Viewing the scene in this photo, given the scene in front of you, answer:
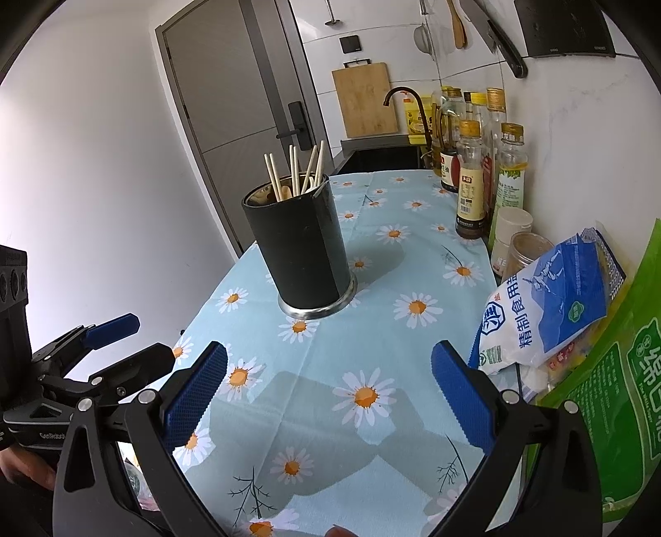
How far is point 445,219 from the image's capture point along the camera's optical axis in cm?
45.5

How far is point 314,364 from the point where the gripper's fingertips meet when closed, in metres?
0.164

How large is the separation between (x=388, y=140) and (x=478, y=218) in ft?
2.874

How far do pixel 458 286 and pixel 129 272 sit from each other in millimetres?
1499

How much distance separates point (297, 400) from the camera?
246mm

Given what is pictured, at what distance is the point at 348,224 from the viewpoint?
0.518 meters

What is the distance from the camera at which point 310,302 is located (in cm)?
32.9

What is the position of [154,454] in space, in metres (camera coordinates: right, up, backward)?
(-0.043, -0.045, -0.040)

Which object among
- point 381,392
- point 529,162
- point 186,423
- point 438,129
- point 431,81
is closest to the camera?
point 186,423

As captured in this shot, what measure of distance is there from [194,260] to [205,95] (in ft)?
3.611

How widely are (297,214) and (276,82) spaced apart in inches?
48.76

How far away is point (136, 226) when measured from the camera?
1119mm

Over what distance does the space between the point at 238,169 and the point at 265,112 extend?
0.423m

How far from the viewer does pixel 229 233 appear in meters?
1.799

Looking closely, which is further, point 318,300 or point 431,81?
point 431,81

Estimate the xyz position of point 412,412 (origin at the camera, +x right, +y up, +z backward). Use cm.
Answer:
(8.1, -13.2, -20.6)

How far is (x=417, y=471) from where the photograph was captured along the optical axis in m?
0.159

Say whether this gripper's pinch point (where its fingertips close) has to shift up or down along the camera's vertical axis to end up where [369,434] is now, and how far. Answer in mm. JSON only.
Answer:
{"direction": "down", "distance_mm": 113}

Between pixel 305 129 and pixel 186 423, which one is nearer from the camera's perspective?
pixel 186 423

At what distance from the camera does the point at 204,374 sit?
84 millimetres

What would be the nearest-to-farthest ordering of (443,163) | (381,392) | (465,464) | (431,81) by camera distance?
(465,464) → (381,392) → (443,163) → (431,81)

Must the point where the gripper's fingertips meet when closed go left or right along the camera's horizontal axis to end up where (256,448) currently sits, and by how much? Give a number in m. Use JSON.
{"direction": "left", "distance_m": 0.073}

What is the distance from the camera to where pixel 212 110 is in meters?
1.187

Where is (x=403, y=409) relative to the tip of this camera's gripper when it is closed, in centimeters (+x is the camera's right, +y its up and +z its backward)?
(7.2, -9.4, -8.2)

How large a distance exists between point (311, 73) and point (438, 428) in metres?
1.369

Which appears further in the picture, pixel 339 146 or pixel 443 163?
pixel 339 146

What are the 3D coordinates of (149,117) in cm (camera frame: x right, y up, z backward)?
(-110.3, 96.5, -104.7)
